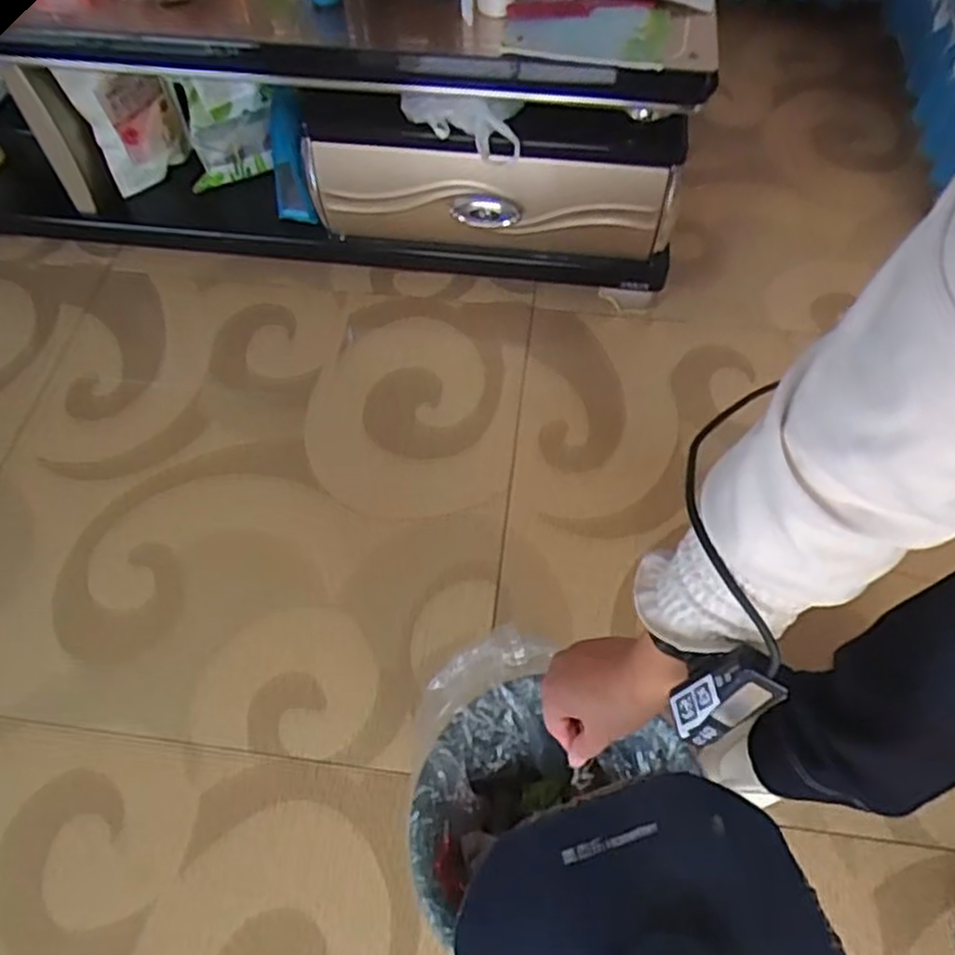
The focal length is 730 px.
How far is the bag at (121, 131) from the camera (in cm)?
113.5
